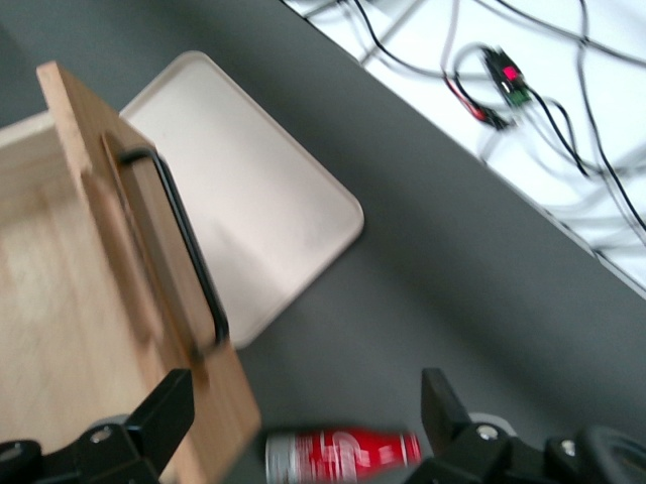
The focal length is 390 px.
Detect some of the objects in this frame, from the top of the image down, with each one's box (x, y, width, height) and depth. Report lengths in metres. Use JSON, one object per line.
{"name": "beige rectangular tray", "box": [122, 51, 241, 297], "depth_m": 0.557}
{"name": "wooden drawer", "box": [0, 63, 259, 421], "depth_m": 0.315}
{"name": "red soda can", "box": [265, 428, 156, 56], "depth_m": 0.463}

